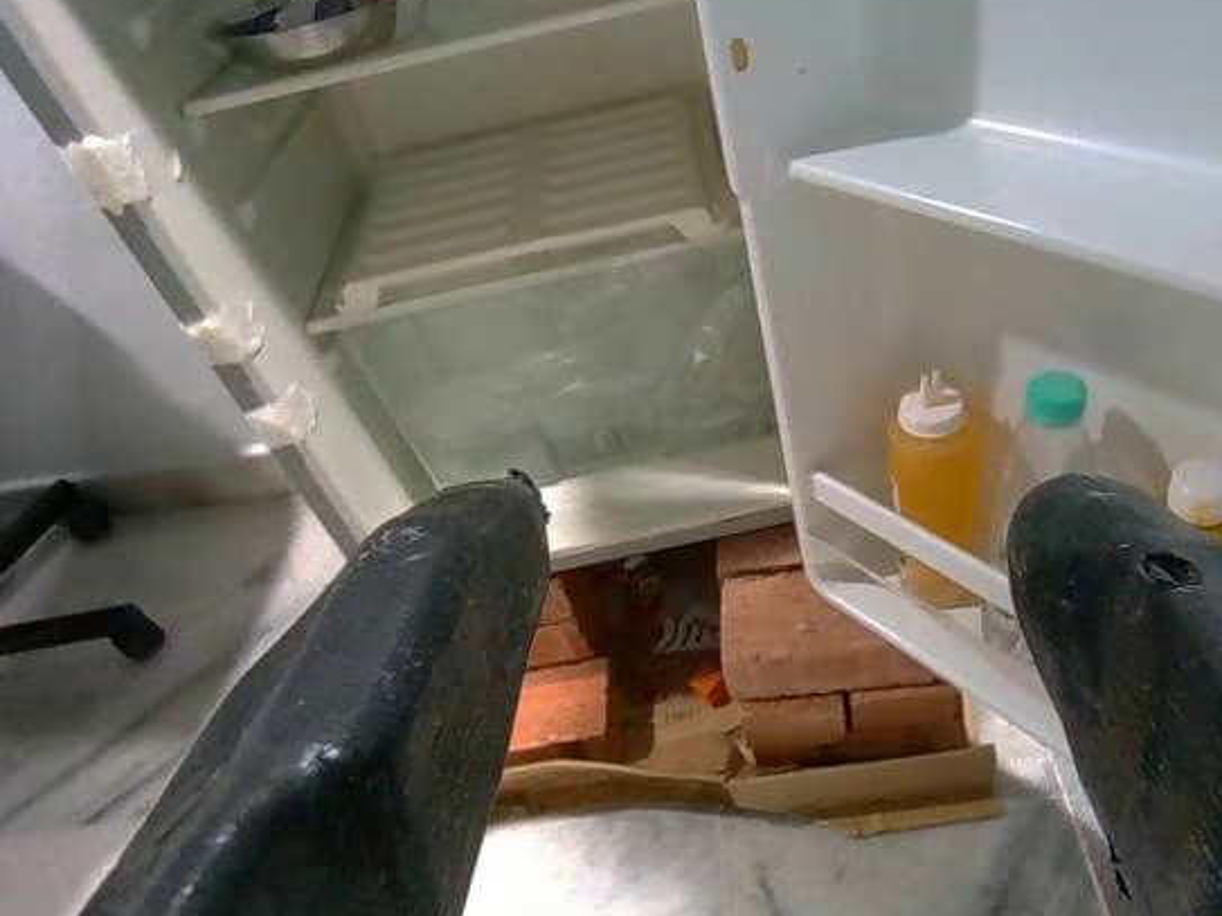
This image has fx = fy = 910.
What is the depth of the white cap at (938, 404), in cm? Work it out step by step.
Real size ≈ 3.7 cm
Opposite edges: (910, 432), (955, 388)
Size in pixels = √((955 − 910)² + (432 − 388)²) = 63 px
Depth = focal length × real size ÷ size in pixels = 910 × 3.7 ÷ 63 = 53.4 cm
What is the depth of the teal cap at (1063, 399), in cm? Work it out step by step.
Real size ≈ 3.1 cm
Opposite edges: (1027, 399), (1085, 399)
Size in pixels = 1085 − 1027 = 58 px
Depth = focal length × real size ÷ size in pixels = 910 × 3.1 ÷ 58 = 48.6 cm
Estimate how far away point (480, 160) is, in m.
0.854
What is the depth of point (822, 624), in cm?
80.7
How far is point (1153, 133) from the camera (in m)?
0.372
